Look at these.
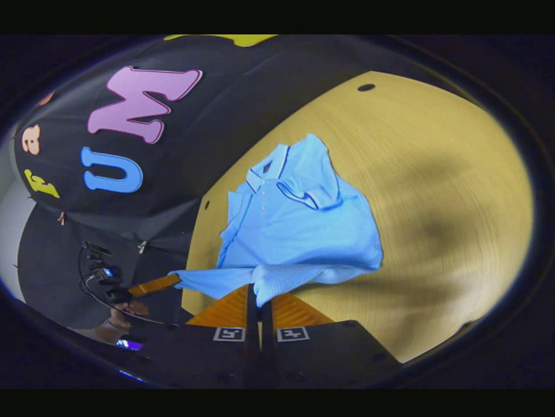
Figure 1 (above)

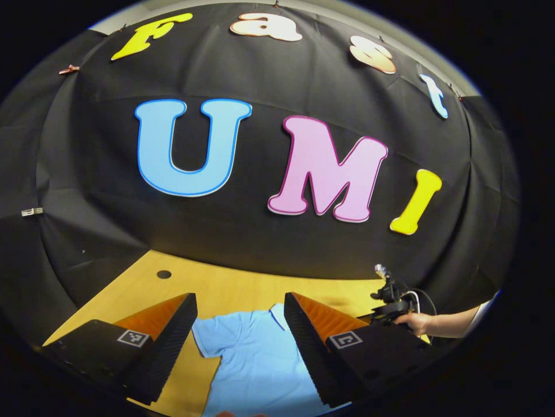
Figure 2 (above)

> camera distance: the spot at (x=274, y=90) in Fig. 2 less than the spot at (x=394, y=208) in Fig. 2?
yes
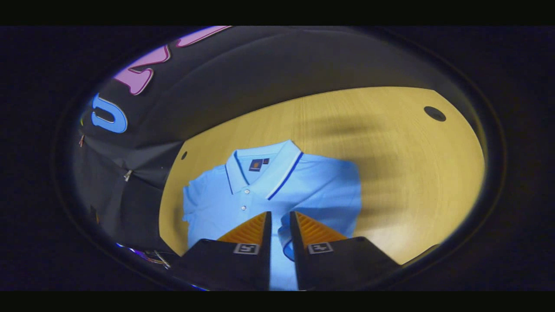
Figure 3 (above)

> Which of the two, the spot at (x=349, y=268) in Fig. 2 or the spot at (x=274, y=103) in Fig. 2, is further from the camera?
the spot at (x=349, y=268) in Fig. 2
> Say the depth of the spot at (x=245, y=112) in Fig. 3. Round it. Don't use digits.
forty-four centimetres
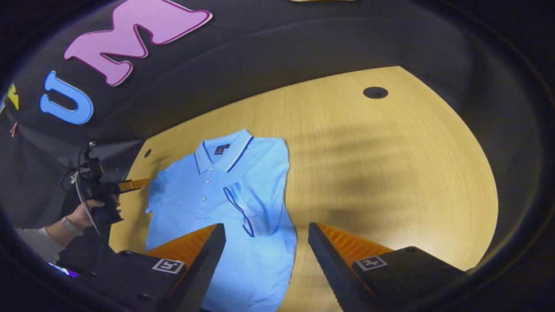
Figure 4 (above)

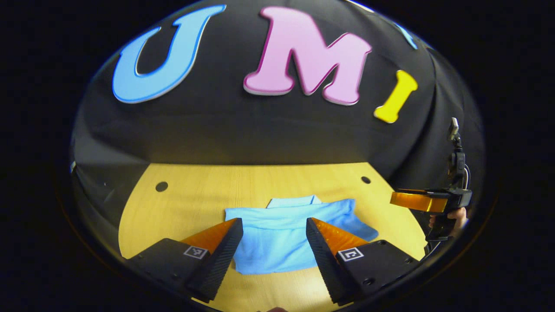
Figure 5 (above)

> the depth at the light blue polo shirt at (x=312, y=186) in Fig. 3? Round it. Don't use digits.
twenty-one centimetres
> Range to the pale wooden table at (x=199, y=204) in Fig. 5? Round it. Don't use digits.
thirty-six centimetres
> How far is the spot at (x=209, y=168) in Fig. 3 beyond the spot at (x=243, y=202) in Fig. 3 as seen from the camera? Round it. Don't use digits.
fourteen centimetres
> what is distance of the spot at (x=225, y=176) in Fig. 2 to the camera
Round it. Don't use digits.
forty-seven centimetres
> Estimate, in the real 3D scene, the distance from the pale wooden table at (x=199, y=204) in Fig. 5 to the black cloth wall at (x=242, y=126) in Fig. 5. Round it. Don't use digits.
thirty centimetres
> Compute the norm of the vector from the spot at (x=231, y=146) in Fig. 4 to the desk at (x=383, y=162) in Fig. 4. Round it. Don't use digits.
thirty-four centimetres
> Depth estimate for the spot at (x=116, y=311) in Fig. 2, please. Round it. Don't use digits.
twenty-eight centimetres
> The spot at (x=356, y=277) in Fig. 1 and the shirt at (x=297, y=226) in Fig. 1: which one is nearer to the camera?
the spot at (x=356, y=277) in Fig. 1
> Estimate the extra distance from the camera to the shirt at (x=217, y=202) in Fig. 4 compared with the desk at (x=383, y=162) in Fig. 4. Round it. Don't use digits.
nine centimetres
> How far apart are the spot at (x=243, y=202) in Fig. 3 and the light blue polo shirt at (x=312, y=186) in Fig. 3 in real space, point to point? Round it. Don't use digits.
fourteen centimetres
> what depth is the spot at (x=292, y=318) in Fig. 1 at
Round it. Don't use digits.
nine centimetres
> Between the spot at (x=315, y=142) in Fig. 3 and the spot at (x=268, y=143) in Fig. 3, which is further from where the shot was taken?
the spot at (x=268, y=143) in Fig. 3
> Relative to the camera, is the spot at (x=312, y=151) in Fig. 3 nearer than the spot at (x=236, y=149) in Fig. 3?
yes
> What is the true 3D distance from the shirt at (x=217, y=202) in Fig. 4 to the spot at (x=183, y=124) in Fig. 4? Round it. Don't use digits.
forty-nine centimetres
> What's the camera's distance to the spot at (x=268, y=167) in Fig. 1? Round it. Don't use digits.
fifty centimetres
